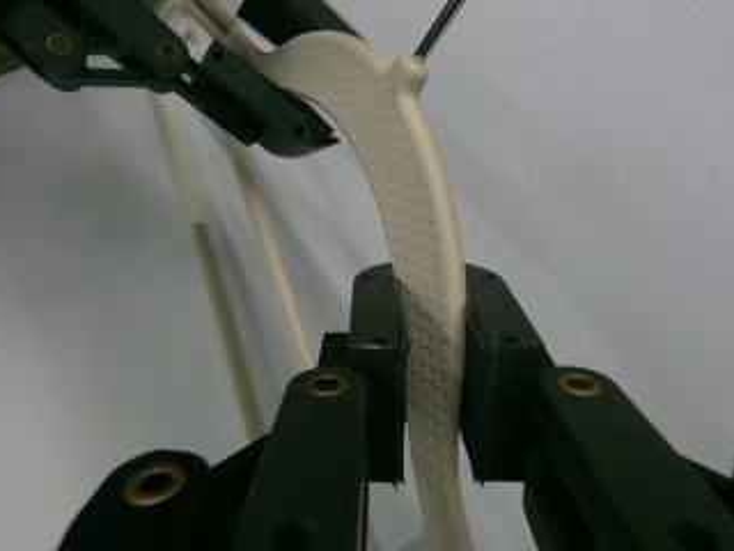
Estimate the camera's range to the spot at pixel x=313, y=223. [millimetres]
217 millimetres.
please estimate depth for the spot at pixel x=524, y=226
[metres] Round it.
0.21 metres.
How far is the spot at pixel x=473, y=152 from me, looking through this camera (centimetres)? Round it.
23 centimetres.
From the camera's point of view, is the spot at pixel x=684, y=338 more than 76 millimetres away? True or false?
True.
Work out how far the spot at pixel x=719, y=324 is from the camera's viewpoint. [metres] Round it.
0.17 metres.
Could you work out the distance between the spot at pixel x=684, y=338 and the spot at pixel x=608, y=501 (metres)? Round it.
0.15 metres.
